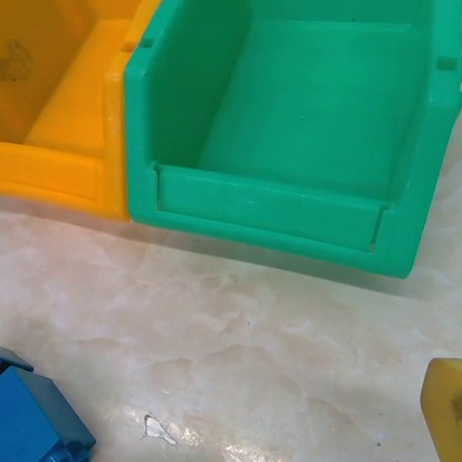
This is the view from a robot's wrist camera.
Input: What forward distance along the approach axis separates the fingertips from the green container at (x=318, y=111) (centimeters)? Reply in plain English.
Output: Still 17.4 centimeters.
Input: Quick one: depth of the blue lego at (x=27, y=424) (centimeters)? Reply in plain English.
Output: Its depth is about 16.4 centimeters.
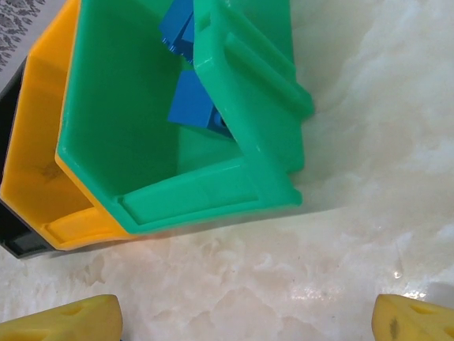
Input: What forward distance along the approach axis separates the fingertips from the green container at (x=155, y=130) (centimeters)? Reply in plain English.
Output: Still 14.5 centimeters.
